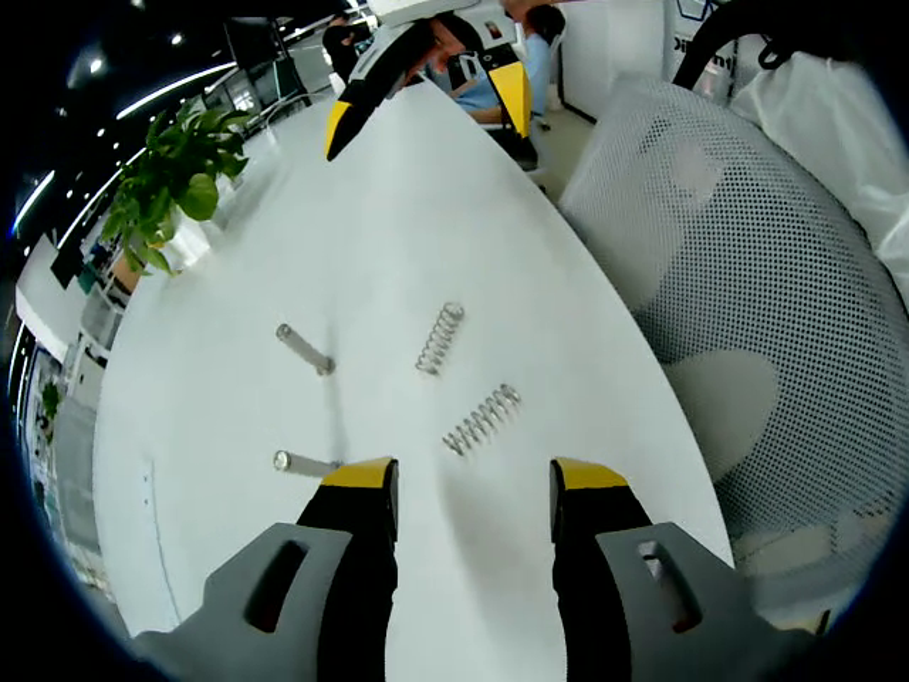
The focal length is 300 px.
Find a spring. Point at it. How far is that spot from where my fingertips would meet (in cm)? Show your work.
Where the fingertips would meet: at (477, 475), depth ≈ 11.6 cm
Spring: at (485, 419), depth ≈ 18.1 cm
Forward = object depth − fingertip depth = 18.1 − 11.6 = 6.5 cm
Right of the fingertips ≈ 0.6 cm
Down from the fingertips ≈ -0.6 cm
Total distance = √(forward² + right² + down²) = √(6.5² + 0.6² + (-0.6)²) = 6.6 cm
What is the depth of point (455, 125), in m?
0.433
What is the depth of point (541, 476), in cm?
15.7
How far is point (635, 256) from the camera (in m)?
0.217
